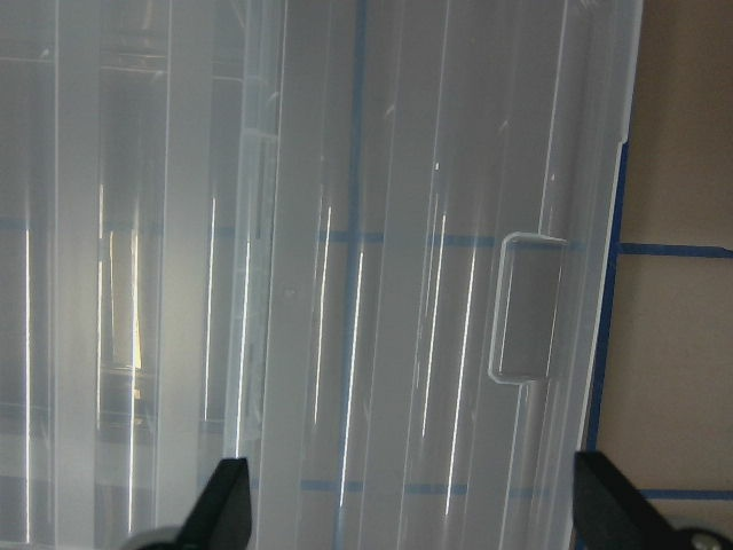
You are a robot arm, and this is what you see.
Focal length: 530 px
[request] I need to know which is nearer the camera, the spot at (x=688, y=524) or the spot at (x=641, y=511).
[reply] Looking at the spot at (x=688, y=524) and the spot at (x=641, y=511), what sits nearer the lens is the spot at (x=641, y=511).
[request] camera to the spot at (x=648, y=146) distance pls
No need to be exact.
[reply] The estimated depth of the spot at (x=648, y=146) from the camera is 0.47 metres.
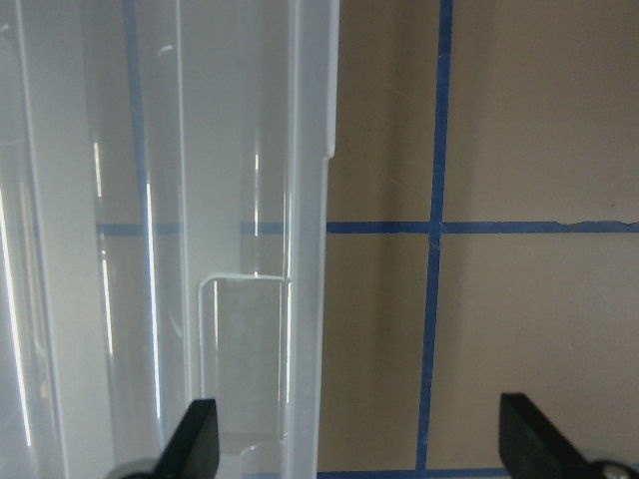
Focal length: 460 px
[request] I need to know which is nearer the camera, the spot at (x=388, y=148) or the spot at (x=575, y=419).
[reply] Looking at the spot at (x=388, y=148) and the spot at (x=575, y=419), what sits nearer the lens is the spot at (x=388, y=148).
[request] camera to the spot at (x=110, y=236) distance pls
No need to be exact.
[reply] The estimated depth of the spot at (x=110, y=236) from the camera is 0.38 metres.
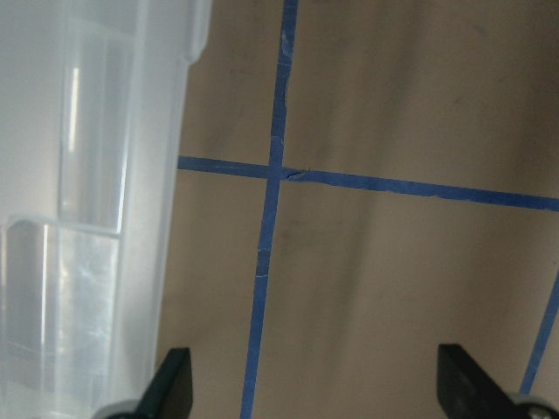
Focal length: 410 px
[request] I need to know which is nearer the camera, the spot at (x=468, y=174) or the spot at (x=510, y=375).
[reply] Looking at the spot at (x=468, y=174) and the spot at (x=510, y=375), what sits nearer the lens is the spot at (x=468, y=174).
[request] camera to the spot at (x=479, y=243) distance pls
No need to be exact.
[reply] The estimated depth of the spot at (x=479, y=243) from the camera is 0.32 metres.
